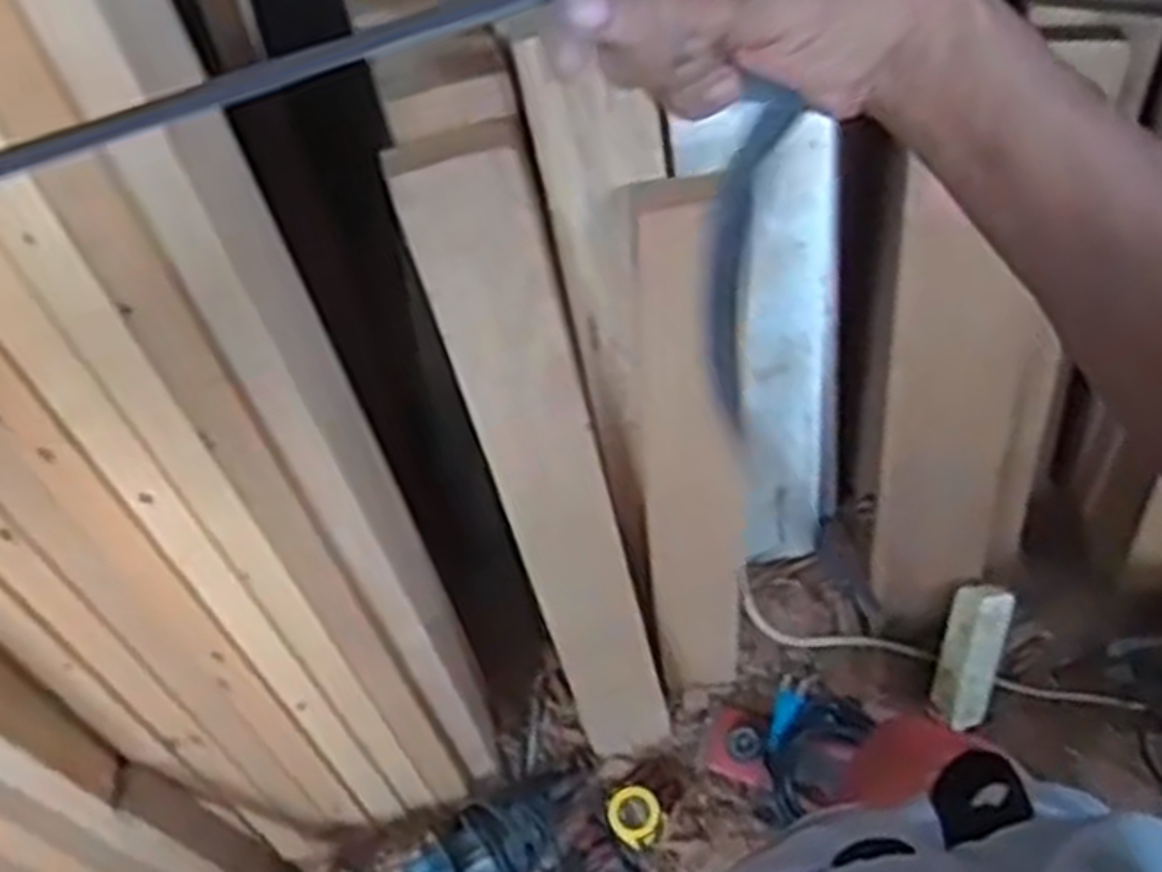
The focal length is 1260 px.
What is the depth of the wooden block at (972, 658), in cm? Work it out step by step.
Edge pixels: (990, 584), (953, 729)
True span ≈ 16.6 cm
Apparent span = √((990 − 953)² + (729 − 584)²) = 150 px
Depth = focal length × true span ÷ apparent span = 1260 × 16.6 ÷ 150 = 139.4 cm
